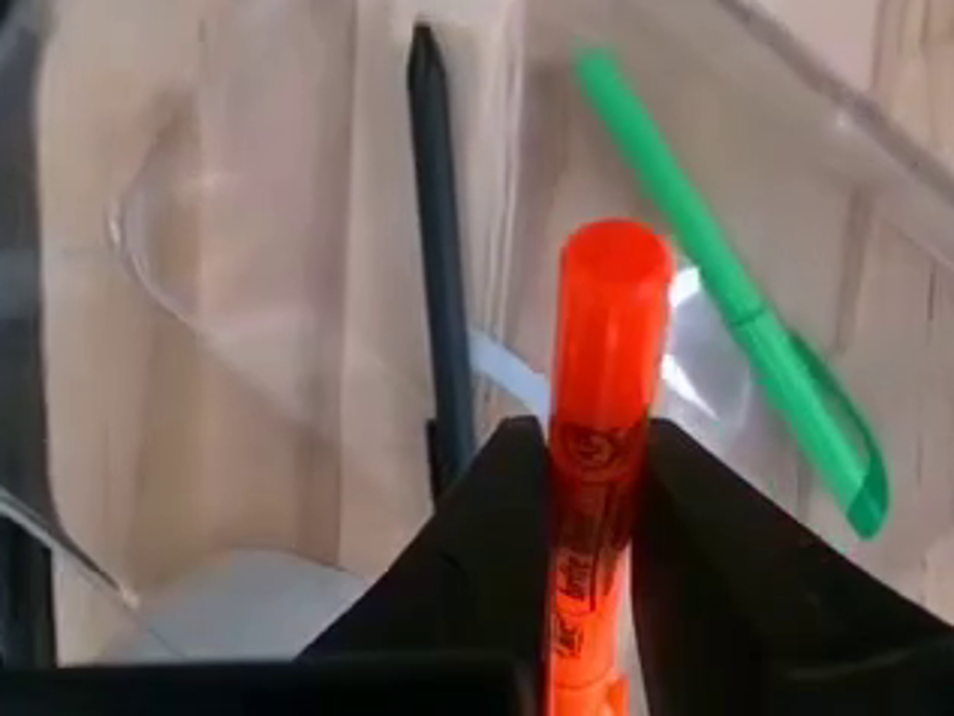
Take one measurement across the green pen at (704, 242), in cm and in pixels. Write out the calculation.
Actual size ≈ 14.4 cm
Edge pixels: (576, 51), (887, 517)
Size in pixels = √((887 − 576)² + (517 − 51)²) = 560 px
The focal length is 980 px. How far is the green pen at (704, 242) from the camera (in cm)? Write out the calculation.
Depth = focal length × actual size ÷ size in pixels = 980 × 14.4 ÷ 560 = 25.2 cm
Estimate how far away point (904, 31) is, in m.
0.227
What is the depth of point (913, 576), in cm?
25.8
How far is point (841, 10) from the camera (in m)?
0.229
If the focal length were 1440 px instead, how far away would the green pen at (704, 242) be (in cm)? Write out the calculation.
Depth = focal length × actual size ÷ size in pixels = 1440 × 14.4 ÷ 560 = 37.0 cm
